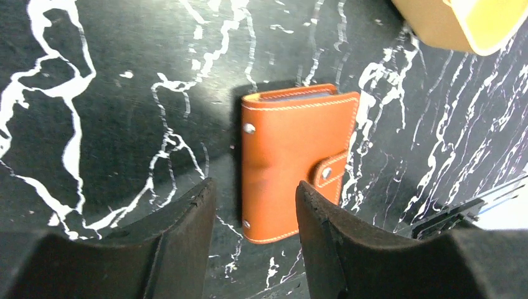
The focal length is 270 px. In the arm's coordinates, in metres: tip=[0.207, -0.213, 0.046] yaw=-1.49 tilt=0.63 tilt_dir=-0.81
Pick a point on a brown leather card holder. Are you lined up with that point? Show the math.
Brown leather card holder: at (297, 119)
Where the gripper would land, going straight down: (232, 160)
Error right in the picture ≈ 0.031 m
Error up in the picture ≈ 0.030 m
Picture right, in the arm's axes = (cos(yaw), sin(yaw)) = (cos(-1.49), sin(-1.49)) = (0.081, -0.997)
Picture up, in the arm's axes = (-sin(yaw), cos(yaw)) = (0.997, 0.081)
Move = error right * picture right + error up * picture up = 0.031 * (0.081, -0.997) + 0.030 * (0.997, 0.081) = (0.032, -0.028) m
Target = tip + move = (0.207, -0.213) + (0.032, -0.028) = (0.239, -0.241) m
Distance to move = sqrt(0.032^2 + (-0.028)^2) = 0.043 m
Lined up (within 0.02 m)? 0.043 >= 0.02, so no
